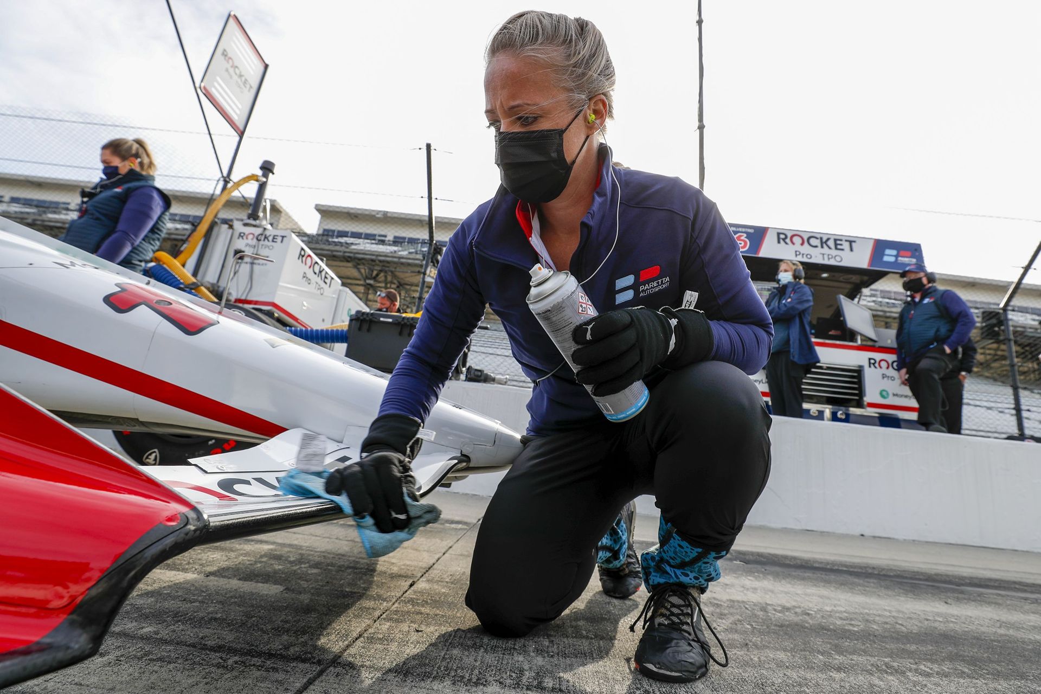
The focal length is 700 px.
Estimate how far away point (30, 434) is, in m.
0.674
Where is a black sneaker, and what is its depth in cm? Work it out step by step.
Pixel: (675, 637)
Edges: (664, 585), (683, 681)
Apparent size = √((683 - 664)² + (681 - 585)²) = 98 px
Actual size ≈ 14.2 cm
Distance from the camera = focal length · actual size / apparent size = 700 · 14.2 / 98 = 101.4 cm
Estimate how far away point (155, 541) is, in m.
0.636
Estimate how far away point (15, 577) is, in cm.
57.8
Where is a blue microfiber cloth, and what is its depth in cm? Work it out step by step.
Pixel: (364, 522)
Edges: (280, 481), (413, 533)
Apparent size = √((413 - 280)² + (533 - 481)²) = 143 px
Actual size ≈ 20.1 cm
Distance from the camera = focal length · actual size / apparent size = 700 · 20.1 / 143 = 98.4 cm
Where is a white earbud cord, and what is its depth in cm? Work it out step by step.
Pixel: (615, 211)
Edges: (595, 276), (601, 126)
Apparent size = √((601 - 595)² + (276 - 126)²) = 150 px
Actual size ≈ 26.4 cm
Distance from the camera = focal length · actual size / apparent size = 700 · 26.4 / 150 = 123.2 cm
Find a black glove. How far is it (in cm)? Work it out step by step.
Pixel: (637, 346)
Edges: (572, 360), (711, 328)
Apparent size = √((711 - 572)² + (360 - 328)²) = 143 px
Actual size ≈ 20.5 cm
Distance from the camera = focal length · actual size / apparent size = 700 · 20.5 / 143 = 100.3 cm
